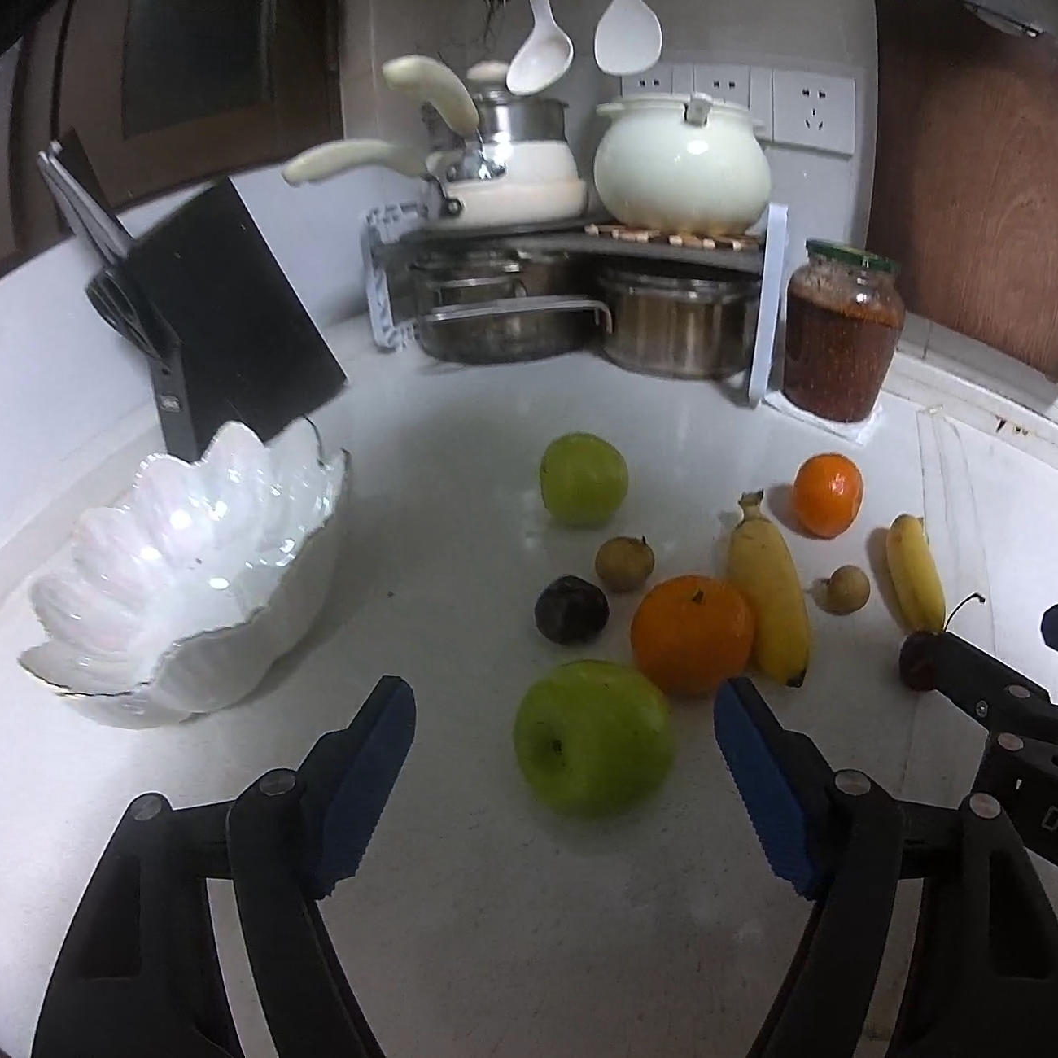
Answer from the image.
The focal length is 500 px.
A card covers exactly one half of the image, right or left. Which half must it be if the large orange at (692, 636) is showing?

left

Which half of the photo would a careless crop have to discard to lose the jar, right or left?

right

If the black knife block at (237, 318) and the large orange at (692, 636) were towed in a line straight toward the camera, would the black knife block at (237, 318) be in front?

no

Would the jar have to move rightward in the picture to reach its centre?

no

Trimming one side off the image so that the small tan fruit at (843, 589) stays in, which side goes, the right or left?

left

